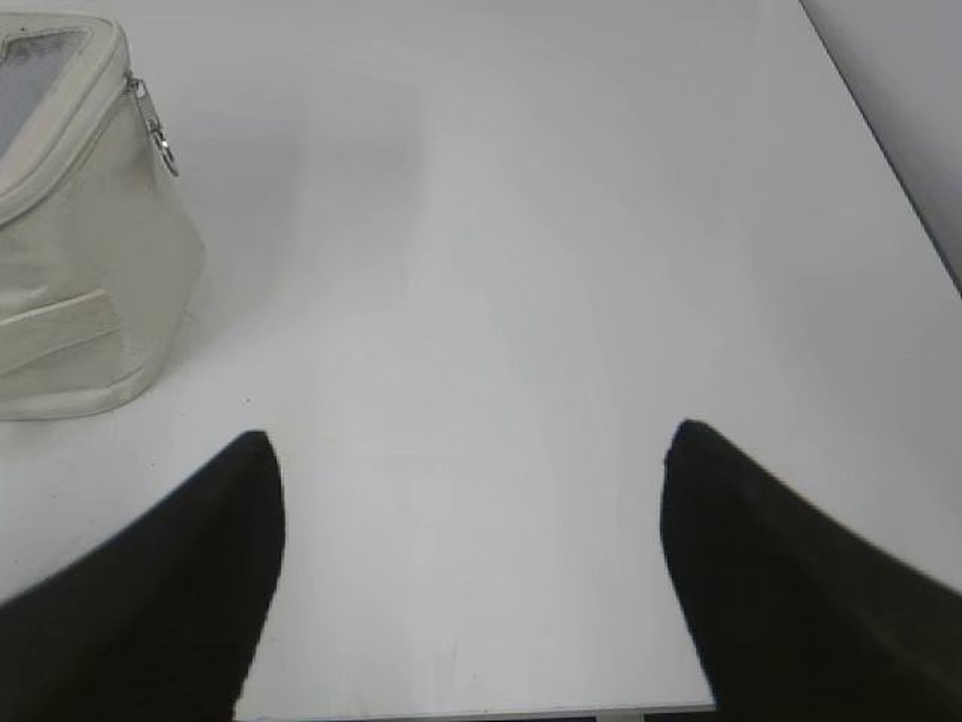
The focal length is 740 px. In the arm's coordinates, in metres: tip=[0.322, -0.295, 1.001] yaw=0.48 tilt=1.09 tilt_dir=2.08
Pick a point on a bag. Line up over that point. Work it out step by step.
Bag: pixel (83, 256)
Where the gripper would land: (501, 720)
Offset right in the image ≈ -0.159 m
Offset up in the image ≈ 0.154 m
Image right, in the arm's axes = (cos(yaw), sin(yaw)) = (cos(0.48), sin(0.48)) = (0.887, 0.462)
Image up, in the arm's axes = (-sin(yaw), cos(yaw)) = (-0.462, 0.887)
Move = offset right * image right + offset up * image up = -0.159 * (0.887, 0.462) + 0.154 * (-0.462, 0.887) = (-0.212, 0.063) m
New position = tip + move = (0.322, -0.295) + (-0.212, 0.063) = (0.110, -0.232) m
Distance to move = sqrt((-0.212)^2 + 0.063^2) = 0.221 m
Lined up before the move (within 0.02 m)? 0.221 >= 0.02, so no
